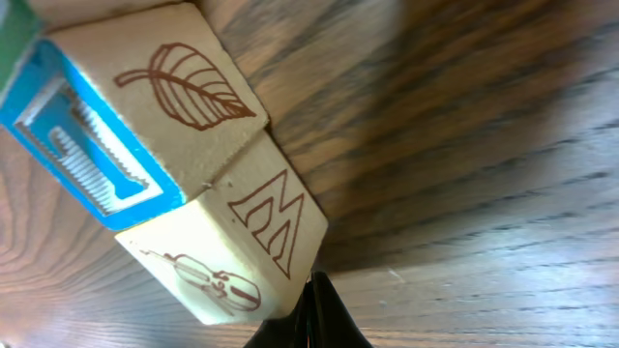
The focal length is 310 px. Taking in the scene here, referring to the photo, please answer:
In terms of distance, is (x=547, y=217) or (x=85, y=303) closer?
(x=547, y=217)

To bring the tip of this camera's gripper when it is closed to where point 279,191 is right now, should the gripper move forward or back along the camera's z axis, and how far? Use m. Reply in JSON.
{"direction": "back", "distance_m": 0.024}

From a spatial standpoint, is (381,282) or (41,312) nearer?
(381,282)

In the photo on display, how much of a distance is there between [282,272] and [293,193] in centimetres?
1.9

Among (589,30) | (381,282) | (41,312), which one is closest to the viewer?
(589,30)

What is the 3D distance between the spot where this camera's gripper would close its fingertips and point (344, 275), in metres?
0.012

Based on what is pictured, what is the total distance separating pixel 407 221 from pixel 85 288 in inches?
8.40

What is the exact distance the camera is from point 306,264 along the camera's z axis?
7.2 centimetres

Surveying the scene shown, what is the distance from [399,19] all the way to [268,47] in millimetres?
26

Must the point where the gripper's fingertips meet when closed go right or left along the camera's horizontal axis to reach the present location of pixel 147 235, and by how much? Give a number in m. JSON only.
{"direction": "left", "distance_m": 0.031}

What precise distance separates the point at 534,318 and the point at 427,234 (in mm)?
36

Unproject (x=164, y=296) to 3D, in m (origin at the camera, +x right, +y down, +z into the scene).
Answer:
(-0.071, 0.062, 0.156)

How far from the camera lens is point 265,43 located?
0.208 feet

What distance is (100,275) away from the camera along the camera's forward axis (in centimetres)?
17.3

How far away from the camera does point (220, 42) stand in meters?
0.067

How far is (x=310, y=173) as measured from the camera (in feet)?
0.257

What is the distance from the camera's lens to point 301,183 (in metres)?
0.080

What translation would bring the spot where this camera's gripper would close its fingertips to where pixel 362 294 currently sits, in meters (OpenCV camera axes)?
(0.018, 0.003, 0.003)

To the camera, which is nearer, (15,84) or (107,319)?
(15,84)

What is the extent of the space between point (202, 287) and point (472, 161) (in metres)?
0.061

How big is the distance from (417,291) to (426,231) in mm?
23

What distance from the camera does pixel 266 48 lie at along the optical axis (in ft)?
0.209

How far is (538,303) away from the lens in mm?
75

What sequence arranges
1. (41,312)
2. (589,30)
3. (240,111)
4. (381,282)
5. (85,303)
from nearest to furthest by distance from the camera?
(589,30) < (240,111) < (381,282) < (85,303) < (41,312)

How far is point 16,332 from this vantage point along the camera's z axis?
15.55 inches

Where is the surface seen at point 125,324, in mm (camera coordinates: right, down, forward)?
(-122, 102, 209)

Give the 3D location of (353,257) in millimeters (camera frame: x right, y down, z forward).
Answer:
(13, 24, 90)
